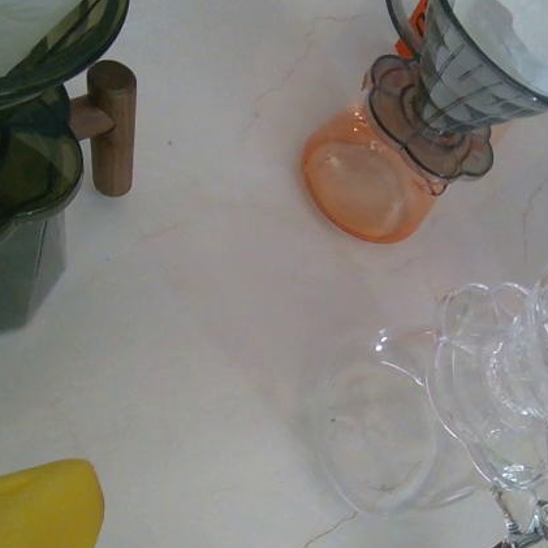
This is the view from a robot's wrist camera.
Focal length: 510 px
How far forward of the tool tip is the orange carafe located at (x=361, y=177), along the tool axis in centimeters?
32.7 cm

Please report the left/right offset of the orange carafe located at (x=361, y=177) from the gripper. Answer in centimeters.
right: 0.7 cm

